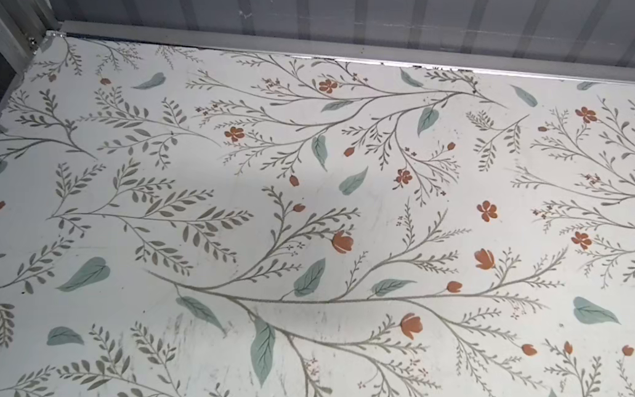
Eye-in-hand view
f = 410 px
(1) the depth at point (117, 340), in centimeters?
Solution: Its depth is about 27.5 cm.
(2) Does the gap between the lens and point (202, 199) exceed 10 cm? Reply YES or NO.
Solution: YES
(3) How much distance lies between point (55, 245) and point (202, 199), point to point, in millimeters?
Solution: Close to 101 mm.
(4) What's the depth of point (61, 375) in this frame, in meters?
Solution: Close to 0.266 m.
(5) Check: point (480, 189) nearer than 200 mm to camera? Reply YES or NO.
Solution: NO
